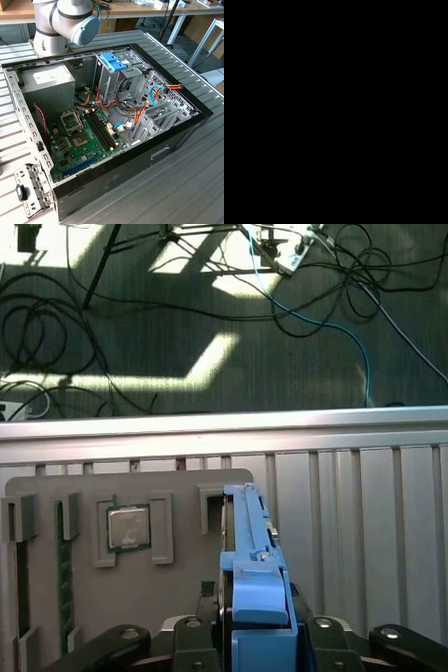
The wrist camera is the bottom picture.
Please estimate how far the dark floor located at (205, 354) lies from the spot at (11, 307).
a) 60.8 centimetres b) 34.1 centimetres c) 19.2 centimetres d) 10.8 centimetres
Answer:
a
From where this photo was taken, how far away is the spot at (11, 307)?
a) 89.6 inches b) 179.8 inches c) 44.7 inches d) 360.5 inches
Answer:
c
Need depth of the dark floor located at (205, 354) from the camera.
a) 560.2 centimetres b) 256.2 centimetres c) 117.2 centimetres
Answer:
c
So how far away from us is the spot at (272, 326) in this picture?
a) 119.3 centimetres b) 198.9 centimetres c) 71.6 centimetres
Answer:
a
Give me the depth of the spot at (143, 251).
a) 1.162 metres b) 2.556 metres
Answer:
a
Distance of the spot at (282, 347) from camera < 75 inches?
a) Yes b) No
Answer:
a
